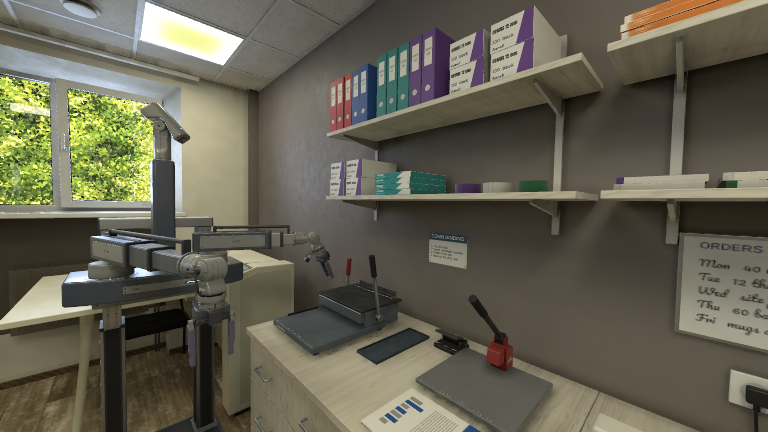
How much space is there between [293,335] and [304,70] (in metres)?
2.063

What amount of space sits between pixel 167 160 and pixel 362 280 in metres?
1.195

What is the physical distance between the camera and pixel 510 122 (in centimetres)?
112.6

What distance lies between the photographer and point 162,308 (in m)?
2.824

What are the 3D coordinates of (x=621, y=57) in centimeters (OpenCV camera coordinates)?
(58.7, -39.2, 70.3)

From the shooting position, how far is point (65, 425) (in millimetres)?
1836

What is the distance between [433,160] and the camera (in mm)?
1402

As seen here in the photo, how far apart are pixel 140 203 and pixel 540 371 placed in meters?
3.490

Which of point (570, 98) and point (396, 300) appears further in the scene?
point (396, 300)

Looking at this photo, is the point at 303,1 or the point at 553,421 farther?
the point at 303,1

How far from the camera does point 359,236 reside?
184.1 cm

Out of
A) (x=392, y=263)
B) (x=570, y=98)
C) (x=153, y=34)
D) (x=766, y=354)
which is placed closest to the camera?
(x=766, y=354)

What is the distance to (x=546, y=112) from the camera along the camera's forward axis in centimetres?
103.2

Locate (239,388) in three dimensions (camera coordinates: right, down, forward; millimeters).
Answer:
(-982, 1172, 1934)

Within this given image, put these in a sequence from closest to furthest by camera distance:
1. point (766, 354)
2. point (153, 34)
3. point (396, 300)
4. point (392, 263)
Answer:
point (766, 354)
point (396, 300)
point (392, 263)
point (153, 34)

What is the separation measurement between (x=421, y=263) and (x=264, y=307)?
4.102ft

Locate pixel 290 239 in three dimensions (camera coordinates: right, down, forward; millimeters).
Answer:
(-476, 120, 1450)

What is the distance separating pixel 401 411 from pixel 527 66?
3.467 feet

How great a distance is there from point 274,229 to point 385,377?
219.6 cm

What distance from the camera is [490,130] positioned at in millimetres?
1187

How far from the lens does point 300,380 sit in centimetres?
96.0

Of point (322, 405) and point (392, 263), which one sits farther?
point (392, 263)

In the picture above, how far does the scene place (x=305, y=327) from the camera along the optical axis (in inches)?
50.33
